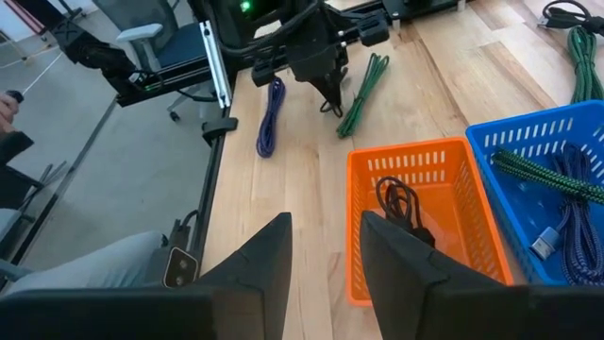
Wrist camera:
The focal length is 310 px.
Which of the orange basket @ (472, 204) and point (280, 190) is the camera farther from? -> Point (280, 190).
please estimate depth for point (231, 234)
Answer in centimeters. -> 36.9 cm.
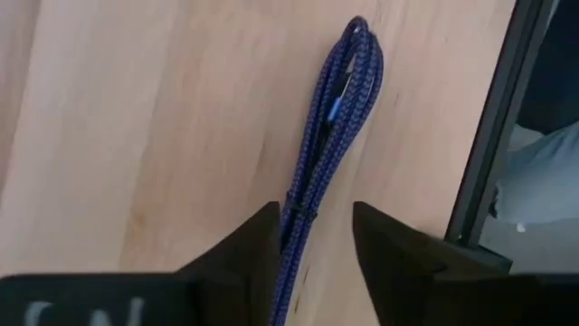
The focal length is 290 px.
please estimate depth for point (42, 239)
Answer in centimeters. -> 12.1 cm.
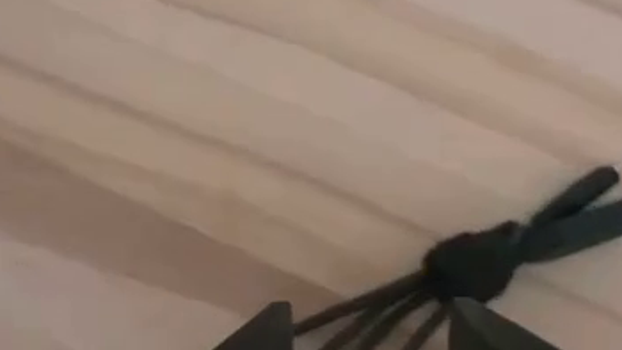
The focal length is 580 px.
please estimate depth for point (64, 132)
Answer in centimeters. -> 18.4 cm.
